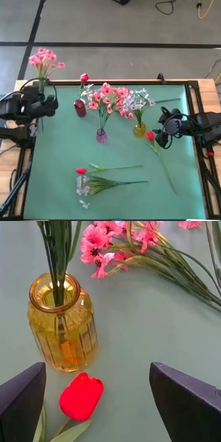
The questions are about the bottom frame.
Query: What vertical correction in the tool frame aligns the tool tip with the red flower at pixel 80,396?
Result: 7.4 centimeters down
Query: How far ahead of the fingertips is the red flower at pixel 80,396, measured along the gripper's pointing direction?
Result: roughly 8.2 centimeters
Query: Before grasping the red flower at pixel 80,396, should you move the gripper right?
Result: no
